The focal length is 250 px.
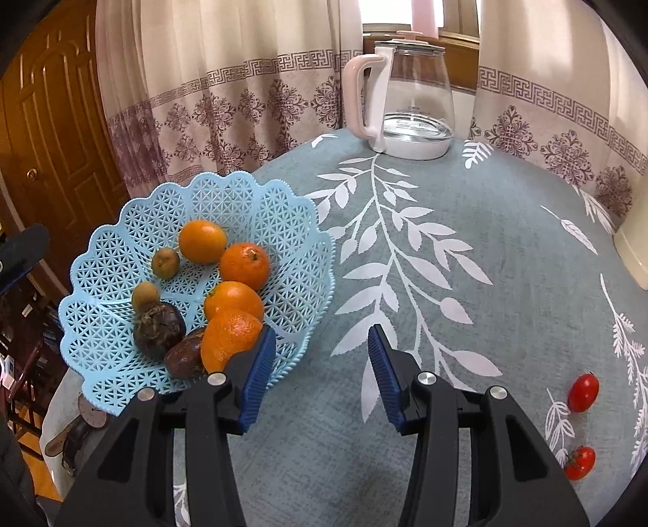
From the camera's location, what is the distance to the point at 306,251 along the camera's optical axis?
0.574ft

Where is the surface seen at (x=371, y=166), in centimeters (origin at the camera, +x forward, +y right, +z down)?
(31.3, 6.7, -13.5)

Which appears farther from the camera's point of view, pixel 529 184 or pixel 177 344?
pixel 529 184

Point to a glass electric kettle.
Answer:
(405, 97)

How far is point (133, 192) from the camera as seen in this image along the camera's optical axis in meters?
1.099

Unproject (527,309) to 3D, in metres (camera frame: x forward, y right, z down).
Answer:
(0.155, 0.173, 0.035)

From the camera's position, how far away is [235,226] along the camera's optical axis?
0.221m

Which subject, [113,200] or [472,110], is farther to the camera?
[113,200]

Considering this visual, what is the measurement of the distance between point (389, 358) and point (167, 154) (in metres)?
1.221

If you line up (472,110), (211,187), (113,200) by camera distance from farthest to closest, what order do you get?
1. (113,200)
2. (472,110)
3. (211,187)

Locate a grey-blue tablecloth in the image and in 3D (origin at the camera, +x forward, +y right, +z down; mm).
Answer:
(466, 304), at (168, 111, 29)

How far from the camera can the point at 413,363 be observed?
0.087 meters

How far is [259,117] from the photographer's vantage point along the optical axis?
0.586 m

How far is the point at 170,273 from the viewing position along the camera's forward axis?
0.187 m

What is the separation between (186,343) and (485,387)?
191mm

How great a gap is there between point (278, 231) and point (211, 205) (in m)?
0.080

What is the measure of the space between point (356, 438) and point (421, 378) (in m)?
0.074

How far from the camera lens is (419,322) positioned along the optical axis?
0.163 meters

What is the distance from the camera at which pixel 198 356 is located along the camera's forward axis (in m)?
0.123
